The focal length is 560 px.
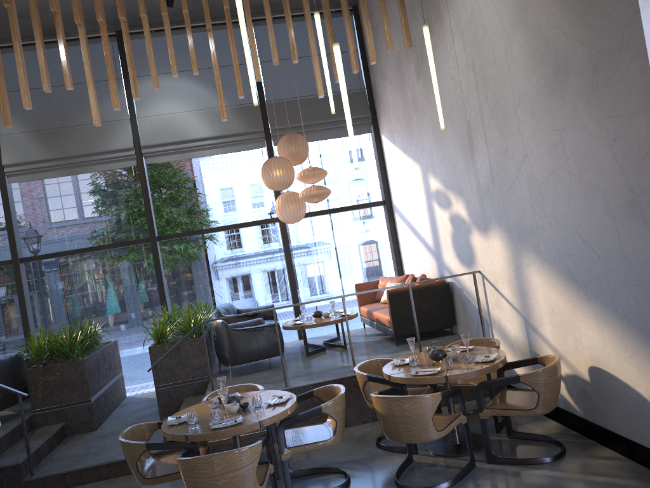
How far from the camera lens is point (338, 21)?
9486mm

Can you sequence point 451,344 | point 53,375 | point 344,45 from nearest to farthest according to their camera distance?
point 451,344 < point 53,375 < point 344,45

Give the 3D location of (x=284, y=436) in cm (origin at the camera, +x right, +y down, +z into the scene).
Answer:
(-32, 149, 437)

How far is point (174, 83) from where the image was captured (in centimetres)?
907

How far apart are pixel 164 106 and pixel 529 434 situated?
7.14 m

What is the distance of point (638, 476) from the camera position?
391 centimetres

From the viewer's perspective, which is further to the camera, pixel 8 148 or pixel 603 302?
pixel 8 148

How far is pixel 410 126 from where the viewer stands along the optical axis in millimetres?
7891

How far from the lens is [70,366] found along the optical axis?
6.95 metres

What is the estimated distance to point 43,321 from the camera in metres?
8.83

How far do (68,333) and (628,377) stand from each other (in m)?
6.32

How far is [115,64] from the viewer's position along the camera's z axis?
8954mm

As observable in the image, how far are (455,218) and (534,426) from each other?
8.56 feet

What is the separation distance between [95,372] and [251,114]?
4.57 metres

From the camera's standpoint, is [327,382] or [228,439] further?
[327,382]

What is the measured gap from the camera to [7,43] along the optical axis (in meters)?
8.73

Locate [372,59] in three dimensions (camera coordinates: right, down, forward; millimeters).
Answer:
(566, -2178, 6649)

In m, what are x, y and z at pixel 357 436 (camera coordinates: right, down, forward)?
(0.33, 1.95, 5.69)

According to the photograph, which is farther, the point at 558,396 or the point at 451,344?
the point at 451,344

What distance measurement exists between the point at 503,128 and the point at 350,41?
7.58 feet

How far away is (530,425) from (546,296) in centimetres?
122

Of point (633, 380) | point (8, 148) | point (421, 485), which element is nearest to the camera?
point (633, 380)

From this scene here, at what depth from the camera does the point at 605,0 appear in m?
3.67
